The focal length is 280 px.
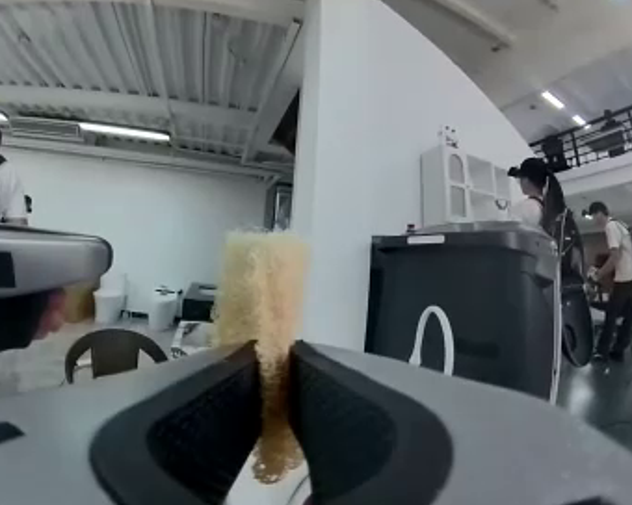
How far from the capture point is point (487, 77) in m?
4.83

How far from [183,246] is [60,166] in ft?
8.60

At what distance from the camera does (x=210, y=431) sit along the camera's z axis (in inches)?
2.87

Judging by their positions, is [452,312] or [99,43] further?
[99,43]

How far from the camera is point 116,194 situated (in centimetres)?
382.2

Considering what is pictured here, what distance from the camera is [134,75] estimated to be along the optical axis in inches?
84.81

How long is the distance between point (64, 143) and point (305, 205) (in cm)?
476.0

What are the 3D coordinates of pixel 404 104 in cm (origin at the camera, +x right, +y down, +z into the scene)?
(82.0, -128.0, 223.7)

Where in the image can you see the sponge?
(261, 281)

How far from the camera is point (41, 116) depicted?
2.61 meters

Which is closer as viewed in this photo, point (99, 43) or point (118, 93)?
point (99, 43)

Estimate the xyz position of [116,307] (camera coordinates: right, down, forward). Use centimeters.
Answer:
(-293.3, 92.9, 358.0)

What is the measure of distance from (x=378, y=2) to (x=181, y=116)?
2.59 metres

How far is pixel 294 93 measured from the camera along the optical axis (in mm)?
2241

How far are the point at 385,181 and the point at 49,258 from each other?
7.391 feet

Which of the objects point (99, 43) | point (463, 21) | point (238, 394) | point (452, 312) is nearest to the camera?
point (238, 394)

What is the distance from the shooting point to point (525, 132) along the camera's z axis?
499.7cm

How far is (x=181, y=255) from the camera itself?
425.5 centimetres
